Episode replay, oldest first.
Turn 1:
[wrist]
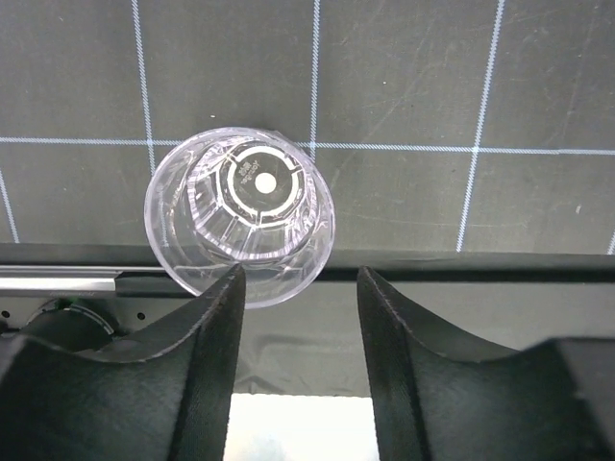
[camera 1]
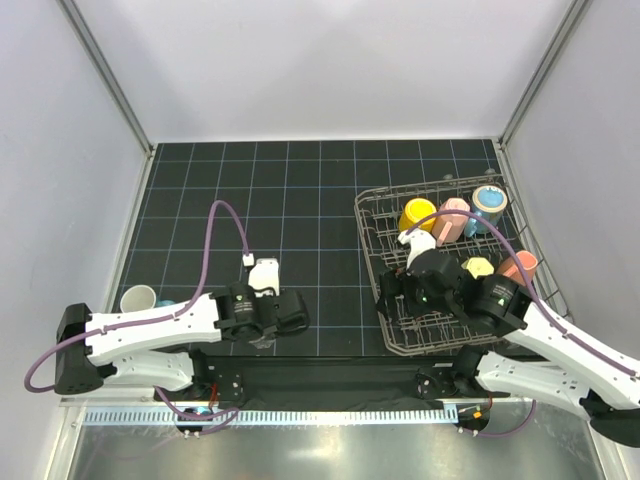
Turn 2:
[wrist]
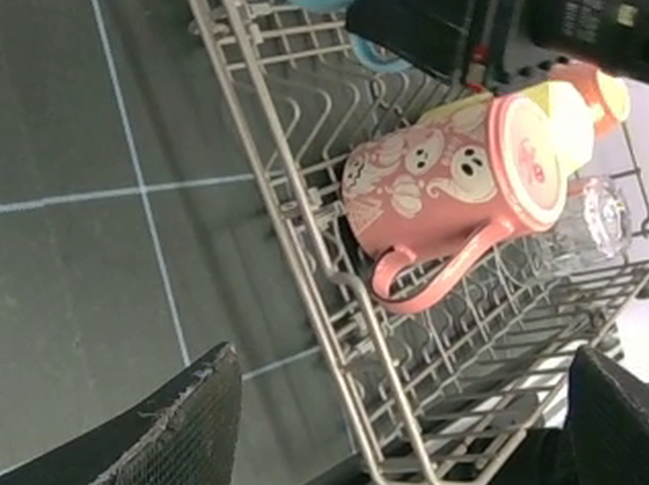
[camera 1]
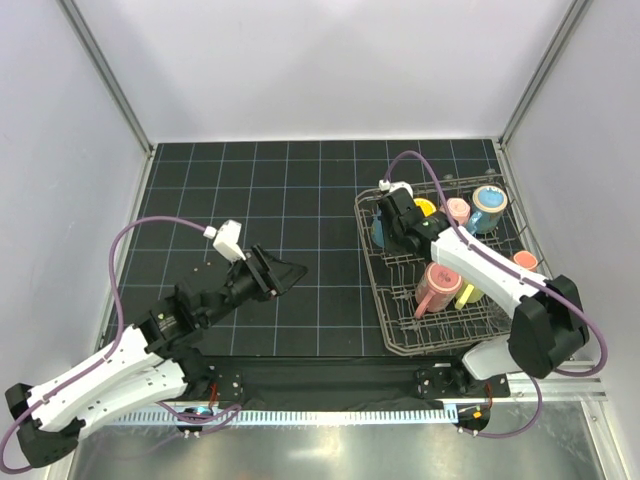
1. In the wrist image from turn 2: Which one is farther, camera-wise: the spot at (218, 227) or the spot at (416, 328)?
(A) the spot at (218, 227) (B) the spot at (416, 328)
B
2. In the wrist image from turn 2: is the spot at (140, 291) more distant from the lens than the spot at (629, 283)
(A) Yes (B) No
B
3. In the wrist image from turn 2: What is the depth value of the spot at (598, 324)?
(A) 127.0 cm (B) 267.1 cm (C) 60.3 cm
C
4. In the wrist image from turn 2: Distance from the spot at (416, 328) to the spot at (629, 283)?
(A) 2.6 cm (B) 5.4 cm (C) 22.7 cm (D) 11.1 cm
C
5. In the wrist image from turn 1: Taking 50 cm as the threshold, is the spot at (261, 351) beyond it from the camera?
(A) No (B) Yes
A
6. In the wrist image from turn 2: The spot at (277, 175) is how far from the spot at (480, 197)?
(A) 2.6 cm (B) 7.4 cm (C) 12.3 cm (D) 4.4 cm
C
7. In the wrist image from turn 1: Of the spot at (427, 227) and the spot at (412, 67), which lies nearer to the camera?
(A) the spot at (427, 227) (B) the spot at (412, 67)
B
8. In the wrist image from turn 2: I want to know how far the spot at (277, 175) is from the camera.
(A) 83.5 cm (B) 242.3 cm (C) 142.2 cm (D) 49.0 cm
D
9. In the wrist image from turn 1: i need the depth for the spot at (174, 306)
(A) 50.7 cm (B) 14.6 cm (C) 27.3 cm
C
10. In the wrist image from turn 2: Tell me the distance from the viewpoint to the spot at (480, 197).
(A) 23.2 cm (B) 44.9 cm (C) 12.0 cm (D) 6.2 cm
B
